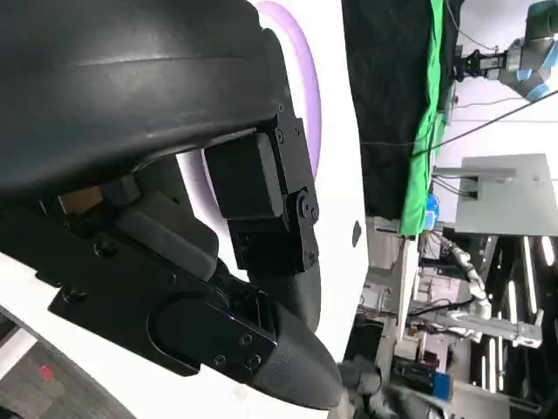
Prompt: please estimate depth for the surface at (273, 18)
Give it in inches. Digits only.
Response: 11.4

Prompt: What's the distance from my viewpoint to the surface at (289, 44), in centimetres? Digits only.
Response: 32.5

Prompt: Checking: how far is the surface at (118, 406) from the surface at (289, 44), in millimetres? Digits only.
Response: 321

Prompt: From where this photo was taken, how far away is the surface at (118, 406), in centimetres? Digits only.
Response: 20.5

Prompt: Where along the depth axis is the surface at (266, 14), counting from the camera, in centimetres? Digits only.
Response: 27.9

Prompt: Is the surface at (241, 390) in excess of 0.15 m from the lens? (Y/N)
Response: Y

